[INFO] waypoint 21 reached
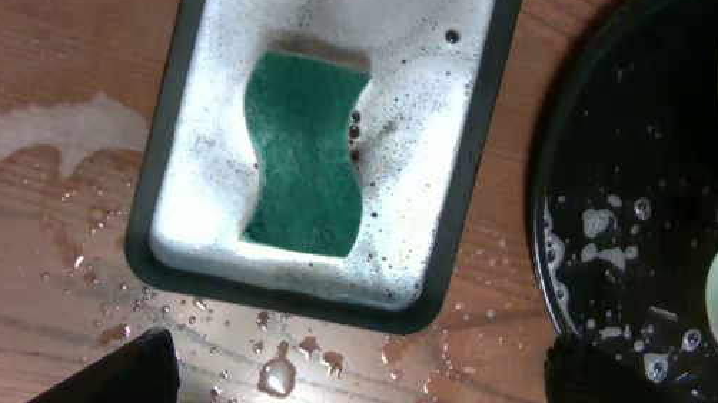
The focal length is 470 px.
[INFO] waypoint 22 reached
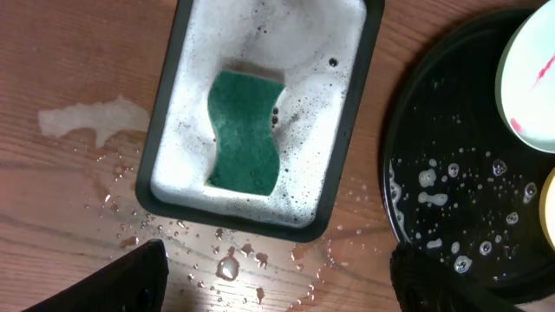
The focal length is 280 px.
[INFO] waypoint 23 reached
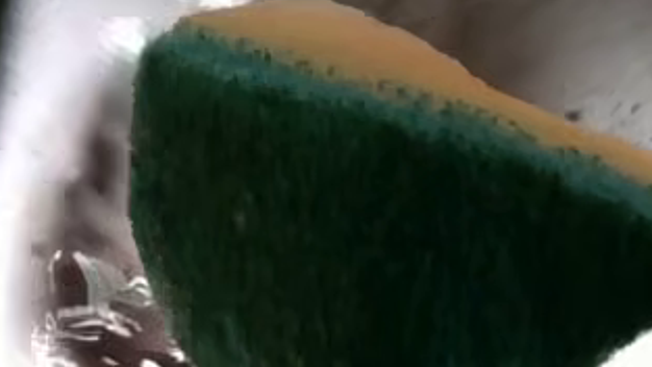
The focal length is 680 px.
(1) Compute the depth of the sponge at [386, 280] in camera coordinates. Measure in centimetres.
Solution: 6.4
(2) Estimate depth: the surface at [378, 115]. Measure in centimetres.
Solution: 6.3
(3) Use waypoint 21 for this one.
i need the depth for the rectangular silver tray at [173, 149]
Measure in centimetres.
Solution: 27.6
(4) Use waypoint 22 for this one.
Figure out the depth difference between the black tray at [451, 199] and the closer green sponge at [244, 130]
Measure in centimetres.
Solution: 6.9
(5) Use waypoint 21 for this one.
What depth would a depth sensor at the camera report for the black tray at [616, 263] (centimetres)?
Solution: 33.5
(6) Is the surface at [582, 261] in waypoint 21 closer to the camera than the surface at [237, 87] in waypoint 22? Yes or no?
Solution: No
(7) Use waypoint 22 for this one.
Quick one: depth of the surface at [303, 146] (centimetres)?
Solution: 30.1
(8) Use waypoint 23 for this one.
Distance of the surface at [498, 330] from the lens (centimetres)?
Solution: 6.3
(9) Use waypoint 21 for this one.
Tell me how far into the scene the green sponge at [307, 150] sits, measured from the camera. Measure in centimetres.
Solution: 27.2
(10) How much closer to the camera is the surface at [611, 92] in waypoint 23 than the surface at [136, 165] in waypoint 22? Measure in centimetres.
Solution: 16.4
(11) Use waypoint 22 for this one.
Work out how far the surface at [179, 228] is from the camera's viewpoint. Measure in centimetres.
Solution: 30.0
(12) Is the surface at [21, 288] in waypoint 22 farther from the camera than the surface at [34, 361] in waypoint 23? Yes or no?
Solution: Yes
